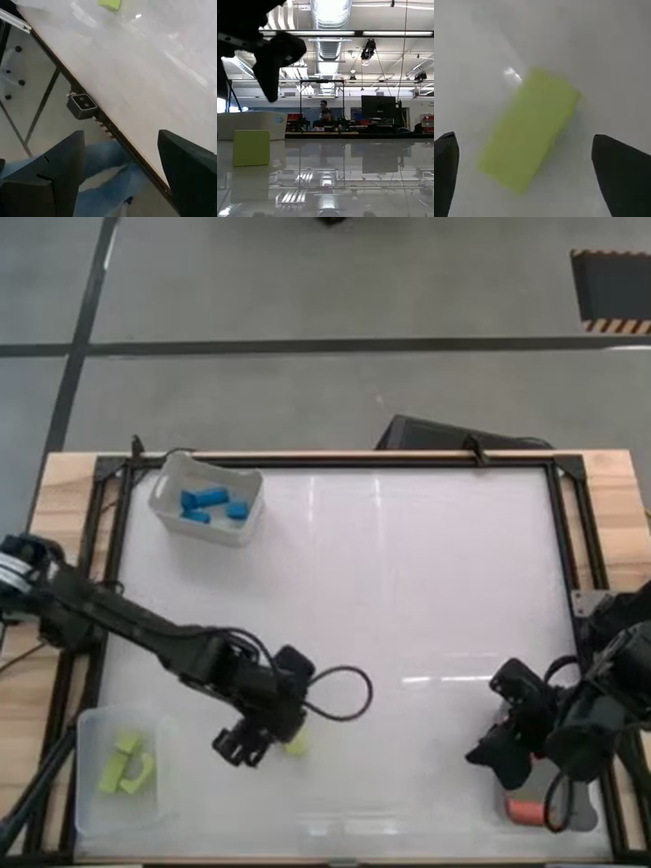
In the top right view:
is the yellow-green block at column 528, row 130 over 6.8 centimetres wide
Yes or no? no
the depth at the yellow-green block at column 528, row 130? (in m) Its depth is about 0.146 metres.
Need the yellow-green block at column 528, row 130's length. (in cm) I'd say 6.3 centimetres.
